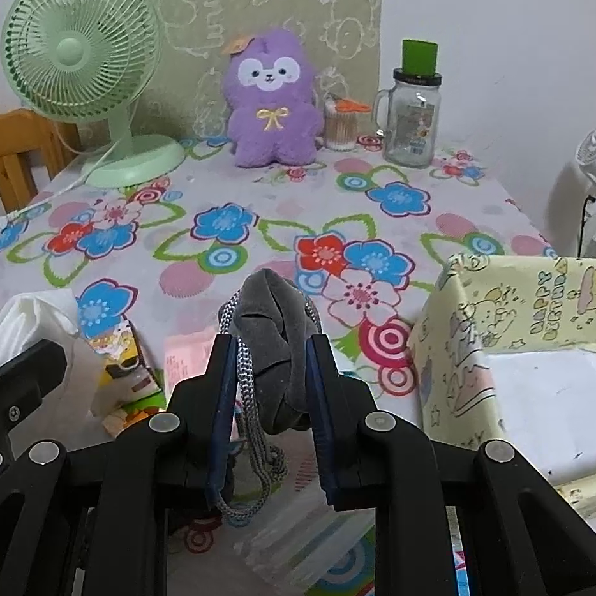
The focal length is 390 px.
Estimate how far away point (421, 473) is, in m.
0.061
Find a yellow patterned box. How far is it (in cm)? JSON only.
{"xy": [572, 310], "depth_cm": 22.2}
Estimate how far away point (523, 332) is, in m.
0.235
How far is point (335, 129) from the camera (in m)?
0.589
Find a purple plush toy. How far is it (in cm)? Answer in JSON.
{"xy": [270, 80], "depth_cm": 53.0}
